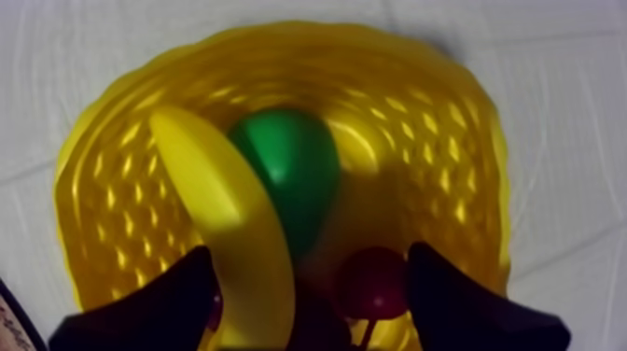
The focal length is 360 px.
Is a yellow basket visible? Reply YES or NO.
YES

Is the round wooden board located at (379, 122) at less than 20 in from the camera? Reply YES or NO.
I can't find the round wooden board in this picture.

